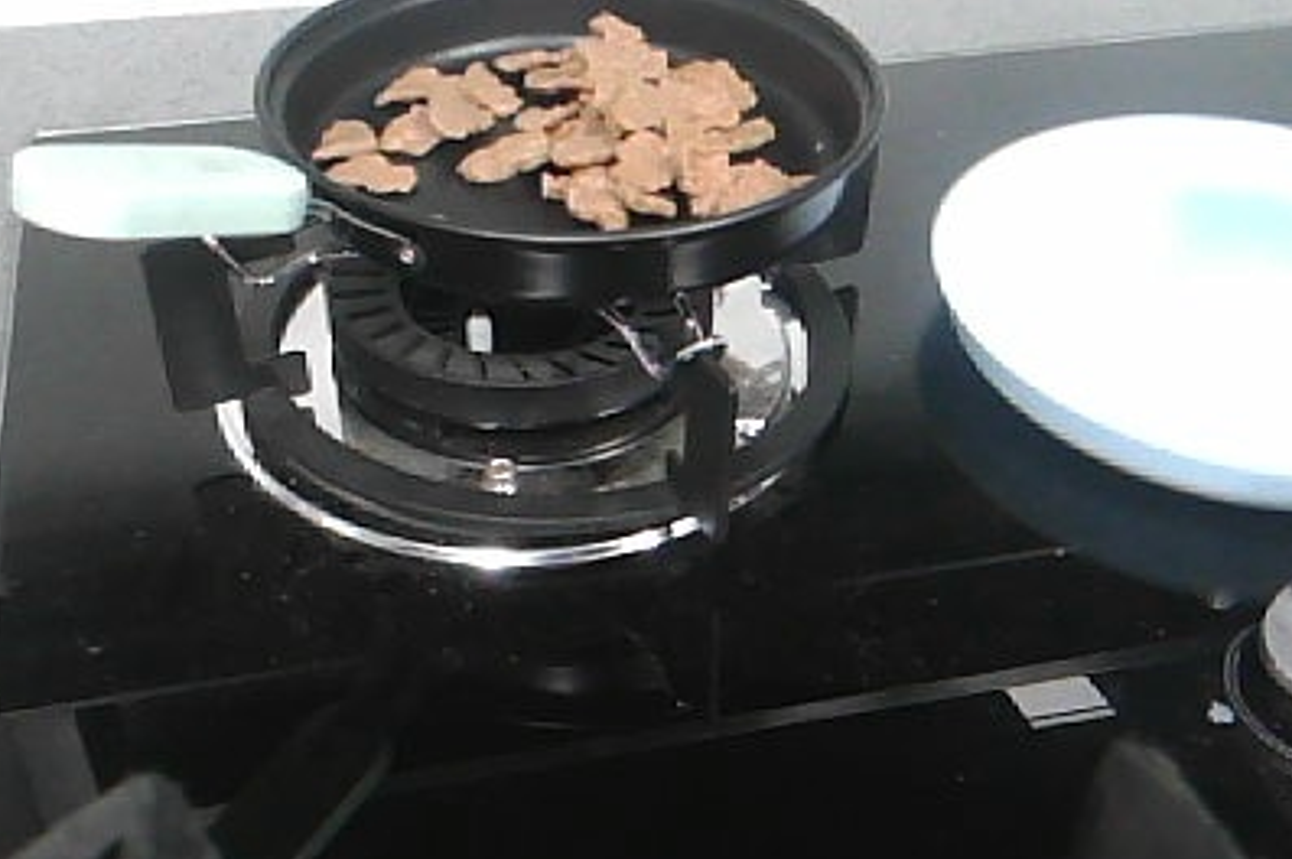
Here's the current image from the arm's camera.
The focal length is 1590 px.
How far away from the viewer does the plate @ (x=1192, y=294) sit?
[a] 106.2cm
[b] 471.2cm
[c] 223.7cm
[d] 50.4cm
d
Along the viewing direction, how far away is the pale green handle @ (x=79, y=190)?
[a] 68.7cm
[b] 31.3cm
b
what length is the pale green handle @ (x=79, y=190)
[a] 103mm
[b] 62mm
b
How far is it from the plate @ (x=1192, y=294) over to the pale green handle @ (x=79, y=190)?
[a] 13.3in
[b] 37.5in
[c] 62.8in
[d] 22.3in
a
